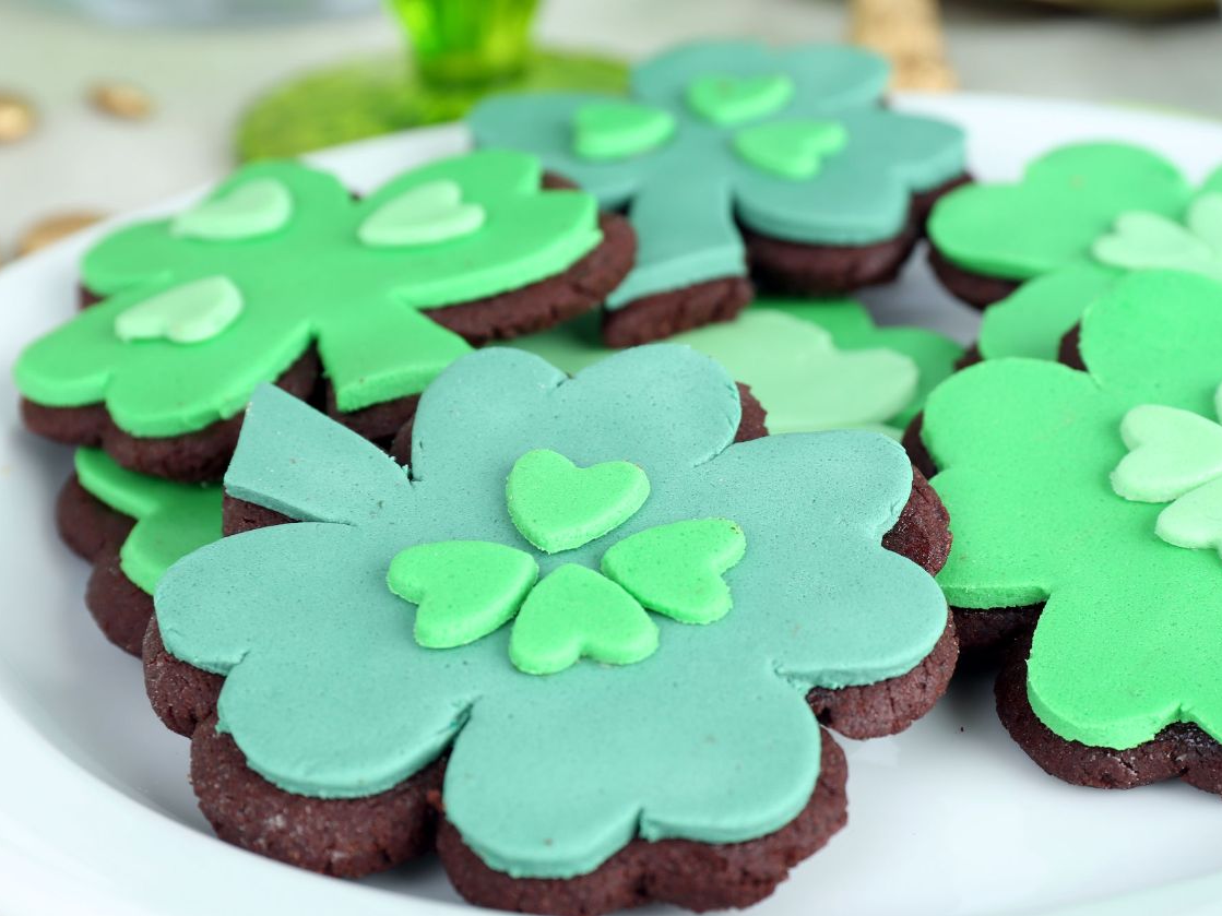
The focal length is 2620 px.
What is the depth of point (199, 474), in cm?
27.7
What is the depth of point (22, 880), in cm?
22.3
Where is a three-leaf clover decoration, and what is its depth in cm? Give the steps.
Location: (298, 288)
Opposite edges: (15, 372), (592, 204)
Span in the image = sqrt((592 - 15)^2 + (372 - 204)^2) = 601 px
True span: about 6.6 cm
Depth = focal length * true span / span in the image = 2620 * 6.6 / 601 = 28.8 cm
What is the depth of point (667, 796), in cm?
22.9
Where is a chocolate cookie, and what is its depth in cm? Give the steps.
Location: (550, 641)
Opposite edges: (145, 669), (941, 606)
Span in the image = sqrt((941 - 145)^2 + (669 - 606)^2) = 798 px
True span: about 7.4 cm
Depth = focal length * true span / span in the image = 2620 * 7.4 / 798 = 24.3 cm
